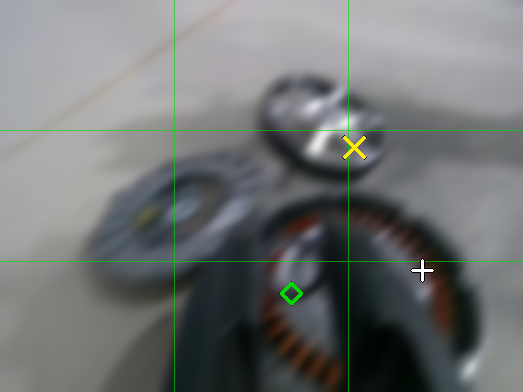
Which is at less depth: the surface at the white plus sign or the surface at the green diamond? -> surface at the green diamond
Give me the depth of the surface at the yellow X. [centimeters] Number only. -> 18.7
